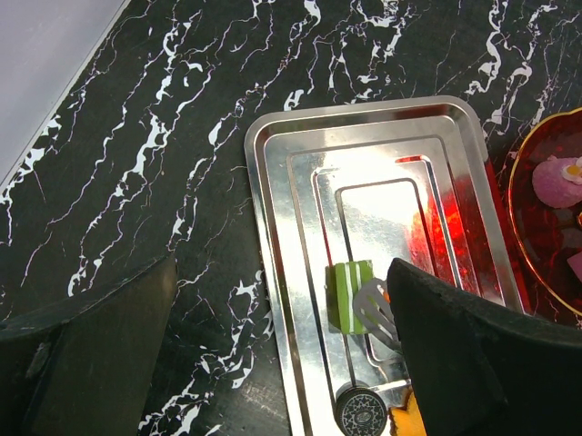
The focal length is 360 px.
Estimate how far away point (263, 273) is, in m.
0.341
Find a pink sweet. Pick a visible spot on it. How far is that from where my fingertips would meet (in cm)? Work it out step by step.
Where the fingertips would meet: pixel (279, 265), depth ≈ 14.9 cm
Pink sweet: pixel (556, 191), depth ≈ 36.6 cm
Ahead = object depth − fingertip depth = 36.6 − 14.9 = 21.7 cm
Right of the fingertips ≈ 28.6 cm
Down from the fingertips ≈ -4.9 cm
Straight-line distance = √(ahead² + right² + down²) = √(21.7² + 28.6² + (-4.9)²) = 36.2 cm
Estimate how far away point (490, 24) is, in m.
0.427
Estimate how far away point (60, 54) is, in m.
0.356
